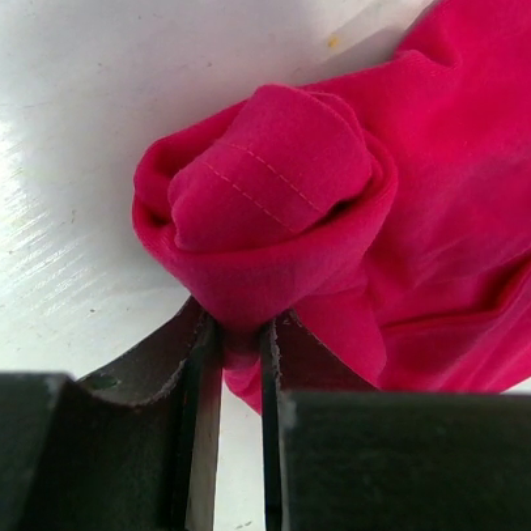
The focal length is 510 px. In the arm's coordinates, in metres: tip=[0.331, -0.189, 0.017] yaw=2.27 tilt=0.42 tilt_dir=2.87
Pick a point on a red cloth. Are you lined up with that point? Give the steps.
Red cloth: at (464, 205)
Going straight down, the gripper lands at: (237, 271)
Gap right in the image ~ 0.072 m
Gap up in the image ~ 0.014 m
Image right, in the arm's axes = (cos(yaw), sin(yaw)) = (cos(2.27), sin(2.27)) = (-0.644, 0.765)
Image up, in the arm's axes = (-sin(yaw), cos(yaw)) = (-0.765, -0.644)
Move = gap right * image right + gap up * image up = 0.072 * (-0.644, 0.765) + 0.014 * (-0.765, -0.644) = (-0.057, 0.046) m
New position = tip + move = (0.331, -0.189) + (-0.057, 0.046) = (0.274, -0.143) m
Distance to move = sqrt((-0.057)**2 + 0.046**2) = 0.073 m
Lined up (within 0.02 m)? 0.073 >= 0.02, so no
